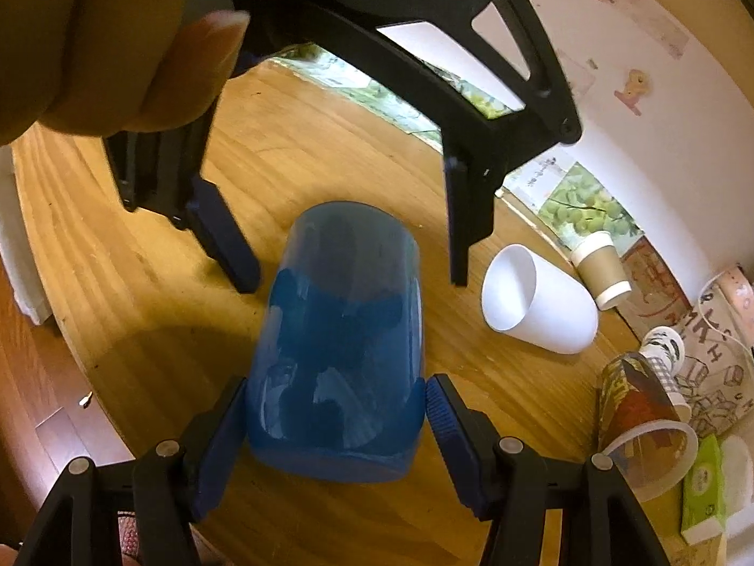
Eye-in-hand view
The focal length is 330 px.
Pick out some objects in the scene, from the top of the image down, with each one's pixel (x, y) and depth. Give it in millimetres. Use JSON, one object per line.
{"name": "brown paper cup", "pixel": [596, 260], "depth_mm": 319}
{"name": "white cup", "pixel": [525, 297], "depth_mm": 195}

